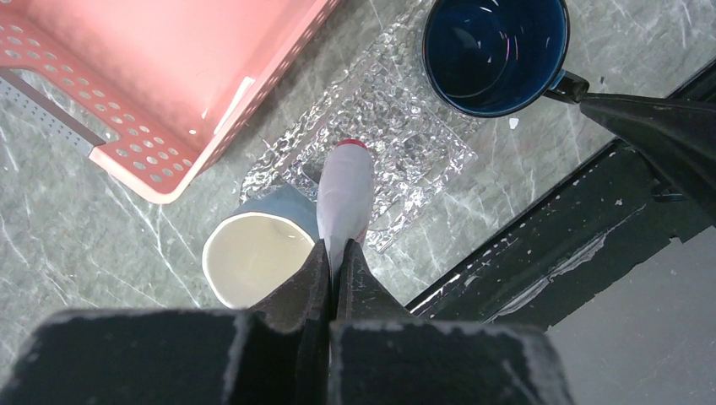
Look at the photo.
**Question:** If I'm looking through this camera, how far away is pixel [60, 114] (cm)? Return JSON.
**Answer:** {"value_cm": 25.1}

**Question:** Range to pixel [271, 267] (cm)? Return JSON.
**Answer:** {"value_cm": 29.7}

**Question:** Using depth, how far is pixel [612, 102] from pixel [572, 153] (cm)? Return JSON.
**Answer:** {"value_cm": 21.7}

**Question:** Can you see whether pixel [663, 144] or pixel [652, 49] is farther from the camera? Return JSON.
**Answer:** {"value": "pixel [652, 49]"}

**Question:** Which of these two is further from the camera: pixel [612, 102], pixel [609, 177]? Return JSON.
**Answer:** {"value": "pixel [609, 177]"}

**Question:** How far is pixel [652, 49] from pixel [60, 114] (cm)? Return JSON.
**Answer:** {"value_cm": 46.0}

**Question:** Is the gap between the camera and pixel [572, 153] smaller than 80 centimetres? Return JSON.
**Answer:** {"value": true}

**Question:** Quick check: how far is pixel [271, 267] from pixel [663, 144] (cm)? Return JSON.
**Answer:** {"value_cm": 25.6}

